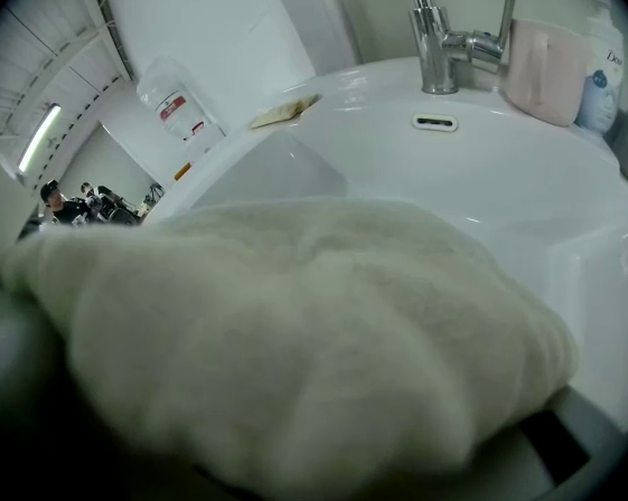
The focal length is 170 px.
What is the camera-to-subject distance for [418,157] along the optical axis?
182 mm

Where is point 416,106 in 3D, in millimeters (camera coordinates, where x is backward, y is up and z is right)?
(-140, 168, 123)

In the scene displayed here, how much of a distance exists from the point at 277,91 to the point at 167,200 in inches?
16.39

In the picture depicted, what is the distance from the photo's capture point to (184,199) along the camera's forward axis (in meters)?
0.287

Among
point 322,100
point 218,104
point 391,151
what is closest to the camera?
point 391,151

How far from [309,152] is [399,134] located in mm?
183

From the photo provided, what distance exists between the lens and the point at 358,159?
0.251 m

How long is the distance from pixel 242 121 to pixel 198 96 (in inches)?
20.18

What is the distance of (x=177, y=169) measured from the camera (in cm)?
229.0

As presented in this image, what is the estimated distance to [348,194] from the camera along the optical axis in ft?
0.958

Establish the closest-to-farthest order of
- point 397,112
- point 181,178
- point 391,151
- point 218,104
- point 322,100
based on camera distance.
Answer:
1. point 397,112
2. point 391,151
3. point 322,100
4. point 181,178
5. point 218,104

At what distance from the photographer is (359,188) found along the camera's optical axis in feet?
0.935

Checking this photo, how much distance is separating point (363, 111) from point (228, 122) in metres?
0.890

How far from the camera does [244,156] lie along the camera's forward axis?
28.8 centimetres

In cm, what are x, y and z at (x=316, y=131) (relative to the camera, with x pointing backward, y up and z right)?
(-26.1, 21.4, 0.4)

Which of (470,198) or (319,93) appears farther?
(319,93)

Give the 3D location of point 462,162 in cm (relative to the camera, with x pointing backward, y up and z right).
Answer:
(-14.4, 10.0, 17.7)

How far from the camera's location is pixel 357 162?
257mm

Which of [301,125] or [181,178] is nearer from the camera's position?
[301,125]

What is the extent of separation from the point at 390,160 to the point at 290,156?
205 millimetres

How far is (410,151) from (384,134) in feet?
0.140

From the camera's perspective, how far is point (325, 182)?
31.8 cm

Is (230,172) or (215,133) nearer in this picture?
(230,172)
